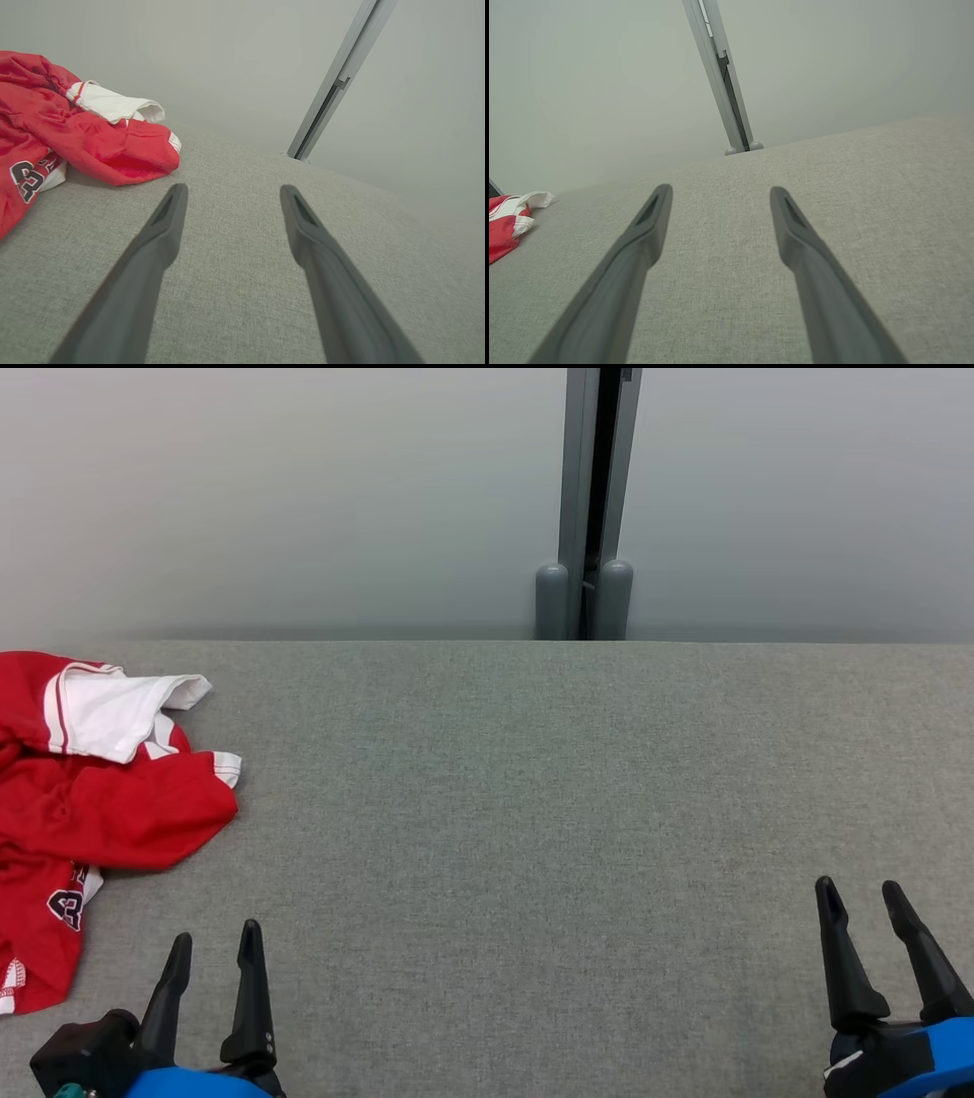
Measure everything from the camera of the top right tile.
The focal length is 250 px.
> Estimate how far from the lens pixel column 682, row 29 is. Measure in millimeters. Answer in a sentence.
Pixel column 682, row 29 lies at roughly 589 millimeters from the camera.
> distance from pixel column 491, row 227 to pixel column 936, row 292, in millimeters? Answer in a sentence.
The distance from pixel column 491, row 227 to pixel column 936, row 292 is 561 millimeters.
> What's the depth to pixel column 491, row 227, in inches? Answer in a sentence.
From the viewpoint of this photo, pixel column 491, row 227 is 14.6 inches away.
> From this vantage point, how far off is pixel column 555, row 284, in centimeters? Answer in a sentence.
The z-distance from the camera to pixel column 555, row 284 is 27.1 centimeters.
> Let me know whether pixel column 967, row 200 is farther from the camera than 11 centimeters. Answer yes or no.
yes
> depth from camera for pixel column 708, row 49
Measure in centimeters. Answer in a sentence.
From the lens, pixel column 708, row 49 is about 60.9 centimeters away.
